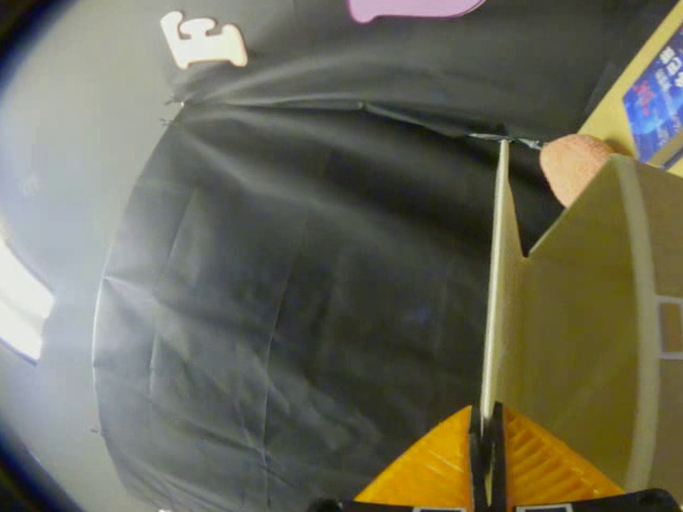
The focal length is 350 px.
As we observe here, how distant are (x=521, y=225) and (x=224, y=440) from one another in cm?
95.1

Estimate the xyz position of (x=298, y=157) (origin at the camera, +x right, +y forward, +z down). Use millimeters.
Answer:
(-133, 938, -299)

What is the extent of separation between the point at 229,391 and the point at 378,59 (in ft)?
3.154

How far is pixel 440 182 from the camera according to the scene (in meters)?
0.805

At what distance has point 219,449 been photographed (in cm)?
75.2

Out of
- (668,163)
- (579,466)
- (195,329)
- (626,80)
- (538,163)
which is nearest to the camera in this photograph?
(579,466)

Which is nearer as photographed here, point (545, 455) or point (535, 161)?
point (545, 455)

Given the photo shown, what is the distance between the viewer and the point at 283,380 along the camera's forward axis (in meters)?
0.758

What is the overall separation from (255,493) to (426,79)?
1.230 meters

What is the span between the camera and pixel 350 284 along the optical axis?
78.2 centimetres

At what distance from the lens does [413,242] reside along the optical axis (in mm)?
767

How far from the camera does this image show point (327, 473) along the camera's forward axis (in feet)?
2.190

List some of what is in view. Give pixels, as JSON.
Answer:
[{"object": "storage box lid", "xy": [498, 278]}, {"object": "beige fabric box", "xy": [654, 332]}]

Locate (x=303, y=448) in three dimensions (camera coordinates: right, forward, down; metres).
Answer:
(-0.133, 0.700, 0.481)

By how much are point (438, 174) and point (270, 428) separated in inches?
31.19

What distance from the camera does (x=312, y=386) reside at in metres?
0.735

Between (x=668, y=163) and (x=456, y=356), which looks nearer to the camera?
(x=668, y=163)

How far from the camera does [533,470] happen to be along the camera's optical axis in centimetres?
7.7
